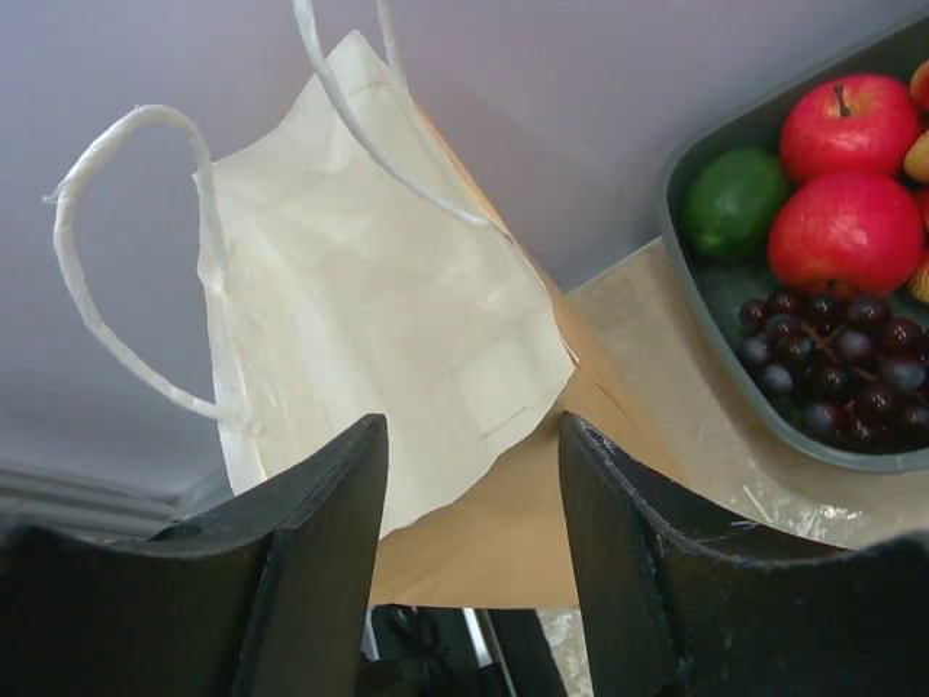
Prompt: So how far away from us is the brown paper bag near (491, 551) in this picture? Round it.
Response: 0.22 m

Prompt: Is the dark fruit tray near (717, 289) less than 0.2 m from where the fingers end? Reply YES or NO.
Response: NO

